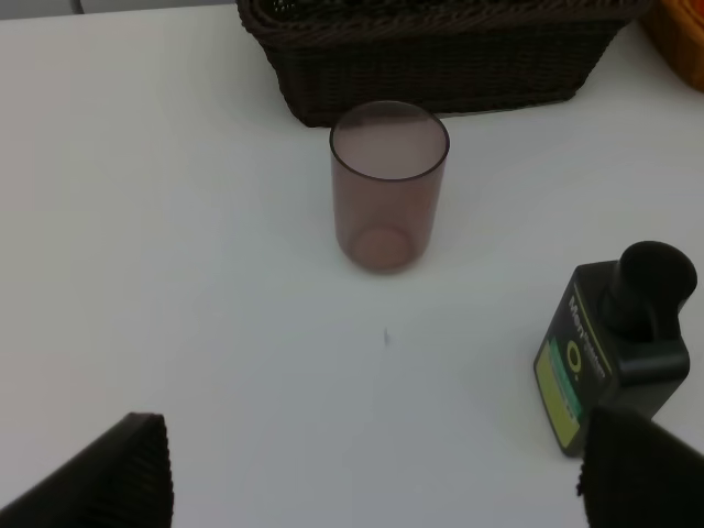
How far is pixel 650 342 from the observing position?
0.28m

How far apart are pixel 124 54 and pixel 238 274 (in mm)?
264

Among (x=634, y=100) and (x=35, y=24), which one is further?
(x=35, y=24)

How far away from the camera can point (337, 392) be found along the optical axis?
37.9cm

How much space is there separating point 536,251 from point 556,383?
0.397 feet

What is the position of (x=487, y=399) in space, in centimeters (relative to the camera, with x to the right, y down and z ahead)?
(7.3, 7.5, 37.7)

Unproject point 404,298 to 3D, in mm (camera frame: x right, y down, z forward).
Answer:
(29, 20, 420)

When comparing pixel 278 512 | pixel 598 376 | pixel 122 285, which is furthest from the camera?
pixel 122 285

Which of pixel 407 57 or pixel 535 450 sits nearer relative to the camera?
pixel 535 450

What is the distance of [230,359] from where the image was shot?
0.39 metres

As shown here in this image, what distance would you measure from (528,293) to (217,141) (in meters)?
0.26

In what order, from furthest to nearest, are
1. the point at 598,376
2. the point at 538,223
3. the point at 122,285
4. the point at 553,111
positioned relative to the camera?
the point at 553,111, the point at 538,223, the point at 122,285, the point at 598,376

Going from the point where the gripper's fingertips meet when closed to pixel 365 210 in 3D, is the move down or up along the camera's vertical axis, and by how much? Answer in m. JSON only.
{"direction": "up", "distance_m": 0.062}

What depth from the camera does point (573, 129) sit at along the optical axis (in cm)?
52.2

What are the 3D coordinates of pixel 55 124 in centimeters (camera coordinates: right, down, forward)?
(-23.2, -10.9, 51.6)

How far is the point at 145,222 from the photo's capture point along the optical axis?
456 mm

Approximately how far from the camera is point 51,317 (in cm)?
40.8

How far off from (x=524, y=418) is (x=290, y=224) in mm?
198

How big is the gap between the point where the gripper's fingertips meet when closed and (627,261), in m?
0.19

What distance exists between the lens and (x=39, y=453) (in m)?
0.35

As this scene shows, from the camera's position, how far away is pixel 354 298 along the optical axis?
420 mm

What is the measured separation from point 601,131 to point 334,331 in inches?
10.80

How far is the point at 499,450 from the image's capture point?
35.9 centimetres

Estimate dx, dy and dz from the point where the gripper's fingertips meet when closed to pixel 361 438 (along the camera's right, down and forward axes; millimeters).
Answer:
(-2, 63, 238)

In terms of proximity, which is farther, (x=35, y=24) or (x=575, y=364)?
(x=35, y=24)

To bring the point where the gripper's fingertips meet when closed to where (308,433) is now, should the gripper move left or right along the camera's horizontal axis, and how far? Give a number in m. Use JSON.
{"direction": "left", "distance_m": 0.030}

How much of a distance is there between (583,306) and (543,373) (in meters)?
0.07
